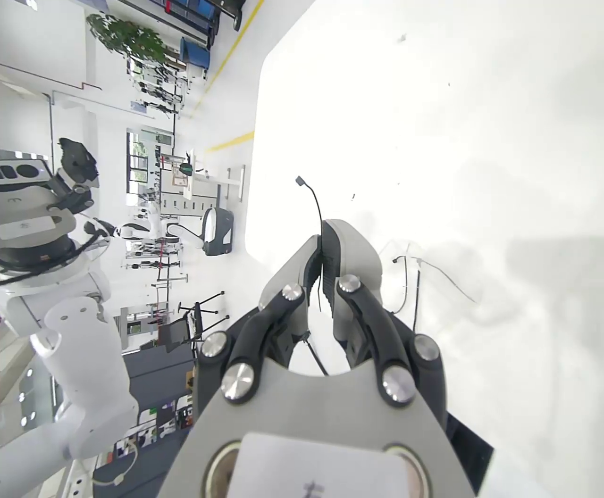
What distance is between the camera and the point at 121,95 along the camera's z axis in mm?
4846

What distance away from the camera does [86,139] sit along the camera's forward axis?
15.418ft

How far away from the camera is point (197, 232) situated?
11.281 ft

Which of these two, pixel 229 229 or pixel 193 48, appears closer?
pixel 229 229

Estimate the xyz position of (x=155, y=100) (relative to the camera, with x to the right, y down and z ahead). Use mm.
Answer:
(-4010, -3225, 5120)

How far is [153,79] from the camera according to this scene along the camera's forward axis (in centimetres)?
472.5

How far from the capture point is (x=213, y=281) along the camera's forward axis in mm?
3830

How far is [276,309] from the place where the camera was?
7.6 centimetres

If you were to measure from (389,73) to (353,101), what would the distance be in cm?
6.5

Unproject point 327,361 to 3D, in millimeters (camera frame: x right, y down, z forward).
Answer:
(48, 836, 1364)

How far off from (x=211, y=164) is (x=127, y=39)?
2615 millimetres

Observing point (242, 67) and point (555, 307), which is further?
point (242, 67)

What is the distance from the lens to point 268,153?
57.7 cm

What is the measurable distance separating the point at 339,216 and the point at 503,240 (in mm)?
214

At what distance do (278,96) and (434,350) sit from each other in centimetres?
62.8

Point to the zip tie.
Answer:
[315, 200]

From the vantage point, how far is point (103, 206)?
5034 millimetres

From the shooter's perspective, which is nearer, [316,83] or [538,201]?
[538,201]
